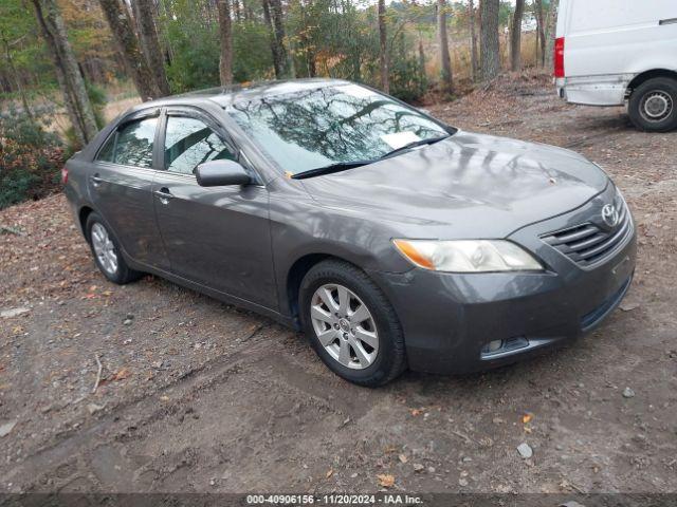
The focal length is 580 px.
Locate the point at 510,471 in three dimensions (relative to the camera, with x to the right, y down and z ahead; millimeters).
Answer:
(773, 982, 2625)

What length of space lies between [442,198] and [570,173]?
2.97 ft

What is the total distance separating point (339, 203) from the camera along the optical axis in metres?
3.21

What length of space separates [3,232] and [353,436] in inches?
268

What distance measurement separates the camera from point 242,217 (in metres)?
3.64

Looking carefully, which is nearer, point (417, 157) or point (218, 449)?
point (218, 449)

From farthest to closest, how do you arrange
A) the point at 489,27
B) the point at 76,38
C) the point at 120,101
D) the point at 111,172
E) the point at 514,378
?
the point at 120,101
the point at 76,38
the point at 489,27
the point at 111,172
the point at 514,378

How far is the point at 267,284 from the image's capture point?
3.66 meters

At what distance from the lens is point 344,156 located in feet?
12.3

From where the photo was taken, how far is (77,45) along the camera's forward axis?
20438 millimetres

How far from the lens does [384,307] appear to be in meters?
3.00

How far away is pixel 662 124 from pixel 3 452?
856 centimetres

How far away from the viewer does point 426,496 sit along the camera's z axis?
2.56 m

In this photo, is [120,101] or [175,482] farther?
[120,101]

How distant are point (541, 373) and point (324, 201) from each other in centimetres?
156

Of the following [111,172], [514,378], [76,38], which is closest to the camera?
[514,378]

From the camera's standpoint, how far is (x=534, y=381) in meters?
3.22

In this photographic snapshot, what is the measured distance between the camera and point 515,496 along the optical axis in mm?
2492

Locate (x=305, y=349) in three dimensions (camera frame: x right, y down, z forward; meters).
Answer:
(-0.22, 0.64, 3.89)

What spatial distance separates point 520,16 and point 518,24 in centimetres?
33

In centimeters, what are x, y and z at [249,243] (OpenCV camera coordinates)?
(-56, -6, 366)

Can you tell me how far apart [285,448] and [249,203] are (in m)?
1.47

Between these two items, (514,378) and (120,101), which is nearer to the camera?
(514,378)
